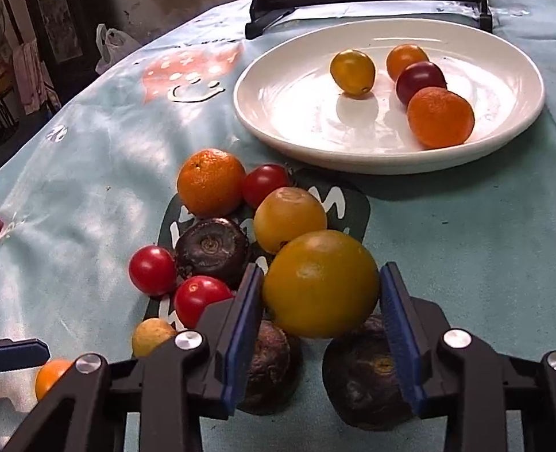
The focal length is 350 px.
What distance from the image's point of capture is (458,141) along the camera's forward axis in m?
0.196

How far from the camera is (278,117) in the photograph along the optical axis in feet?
0.920

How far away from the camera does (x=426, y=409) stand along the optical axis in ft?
0.218

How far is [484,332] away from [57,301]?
26.4cm

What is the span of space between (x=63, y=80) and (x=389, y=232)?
2022 millimetres

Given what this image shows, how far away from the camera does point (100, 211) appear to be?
274 millimetres

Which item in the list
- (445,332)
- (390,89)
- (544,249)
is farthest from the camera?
(390,89)

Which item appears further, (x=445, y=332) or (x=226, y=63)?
(x=226, y=63)

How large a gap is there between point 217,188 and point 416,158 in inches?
4.62

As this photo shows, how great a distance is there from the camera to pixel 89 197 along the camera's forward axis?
0.958ft

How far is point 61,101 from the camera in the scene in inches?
66.97

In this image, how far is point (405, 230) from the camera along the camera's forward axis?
18.4 cm

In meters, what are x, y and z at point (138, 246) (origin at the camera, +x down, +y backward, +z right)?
(0.016, -0.235, -0.098)

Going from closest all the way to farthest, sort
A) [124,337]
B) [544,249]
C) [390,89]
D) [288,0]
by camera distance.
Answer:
[544,249] < [124,337] < [390,89] < [288,0]

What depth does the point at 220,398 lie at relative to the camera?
7.1cm

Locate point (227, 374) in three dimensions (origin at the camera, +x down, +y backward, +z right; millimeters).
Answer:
(36, -80, -13)

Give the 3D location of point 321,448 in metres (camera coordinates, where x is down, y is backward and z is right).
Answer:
(0.092, -0.124, 0.015)

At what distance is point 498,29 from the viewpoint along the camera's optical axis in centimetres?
33.5

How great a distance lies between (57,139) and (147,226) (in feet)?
0.930

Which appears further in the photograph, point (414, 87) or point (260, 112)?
point (260, 112)

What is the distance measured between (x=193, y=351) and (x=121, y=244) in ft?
0.607

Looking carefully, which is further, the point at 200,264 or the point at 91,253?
the point at 91,253

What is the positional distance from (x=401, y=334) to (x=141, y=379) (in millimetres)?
67
